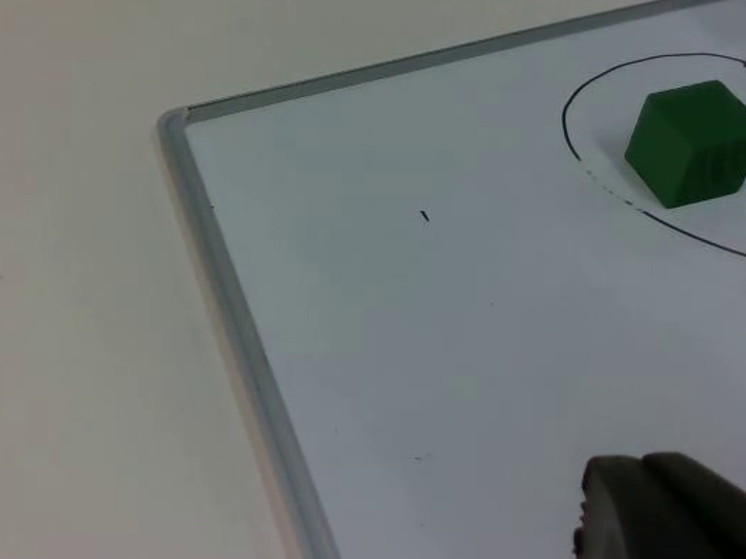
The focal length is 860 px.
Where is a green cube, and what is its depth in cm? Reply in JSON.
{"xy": [691, 143], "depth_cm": 48.6}
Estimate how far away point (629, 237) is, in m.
0.506
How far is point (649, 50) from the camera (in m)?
0.623
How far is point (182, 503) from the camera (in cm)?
40.4
